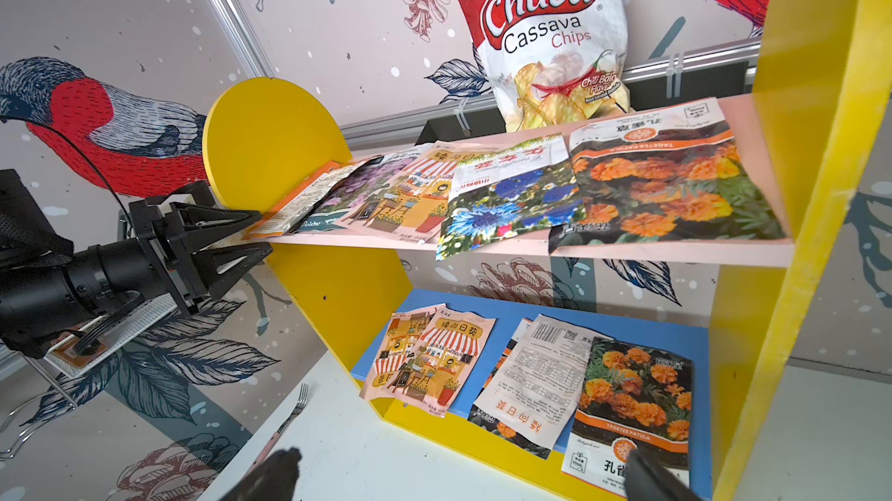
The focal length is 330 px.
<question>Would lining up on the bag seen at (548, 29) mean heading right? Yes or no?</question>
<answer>yes</answer>
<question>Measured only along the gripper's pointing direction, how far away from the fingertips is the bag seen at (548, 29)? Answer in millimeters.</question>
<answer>368</answer>
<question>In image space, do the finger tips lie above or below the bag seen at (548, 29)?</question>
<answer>below</answer>
